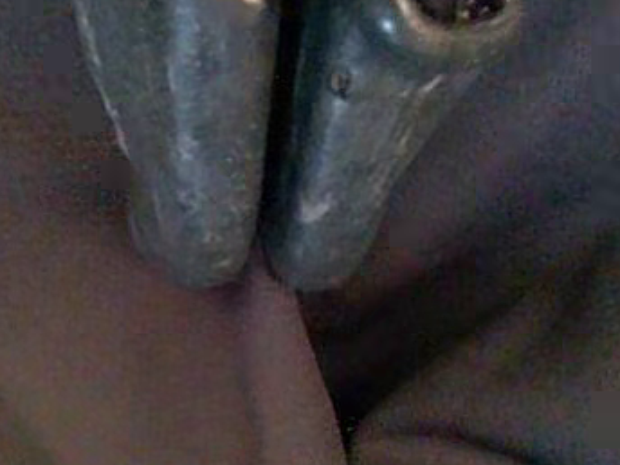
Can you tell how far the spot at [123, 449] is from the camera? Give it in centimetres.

11 centimetres.

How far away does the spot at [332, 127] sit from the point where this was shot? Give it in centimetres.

7 centimetres.

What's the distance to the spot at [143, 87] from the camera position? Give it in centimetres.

6 centimetres.

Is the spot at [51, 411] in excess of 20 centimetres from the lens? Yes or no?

No.

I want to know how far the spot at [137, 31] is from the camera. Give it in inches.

2 inches.

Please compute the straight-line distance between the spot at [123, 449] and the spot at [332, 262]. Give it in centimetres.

5 centimetres.

